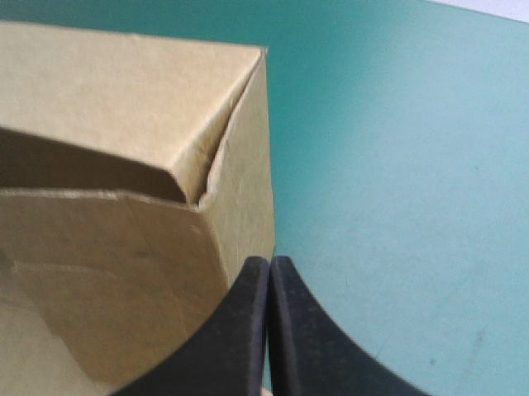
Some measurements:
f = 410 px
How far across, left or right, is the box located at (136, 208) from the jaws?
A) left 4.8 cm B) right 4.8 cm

A

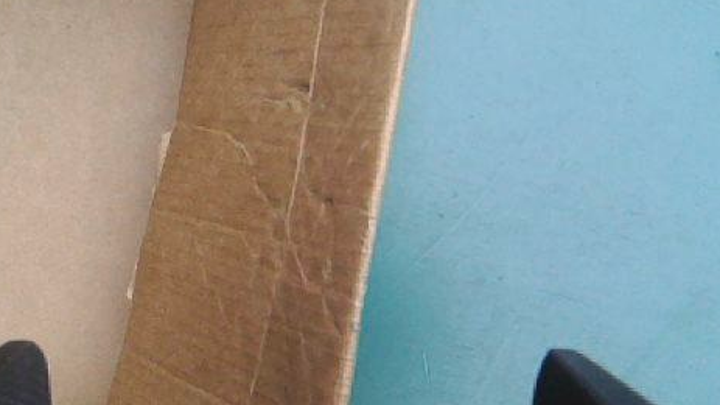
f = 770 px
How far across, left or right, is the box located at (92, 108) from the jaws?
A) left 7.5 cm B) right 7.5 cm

A

